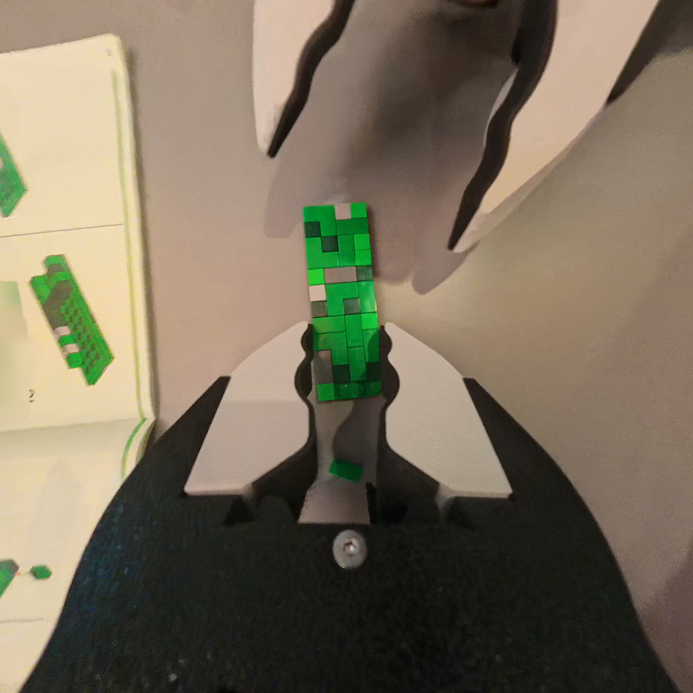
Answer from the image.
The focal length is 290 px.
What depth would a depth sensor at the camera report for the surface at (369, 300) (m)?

0.142

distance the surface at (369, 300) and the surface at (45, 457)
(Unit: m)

0.169

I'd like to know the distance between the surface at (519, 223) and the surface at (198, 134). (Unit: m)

0.177

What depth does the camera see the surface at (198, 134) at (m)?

0.156

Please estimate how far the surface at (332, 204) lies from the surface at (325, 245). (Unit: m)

0.027

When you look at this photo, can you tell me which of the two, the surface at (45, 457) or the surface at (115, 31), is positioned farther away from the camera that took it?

surface at (115, 31)

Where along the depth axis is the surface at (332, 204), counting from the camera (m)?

0.154

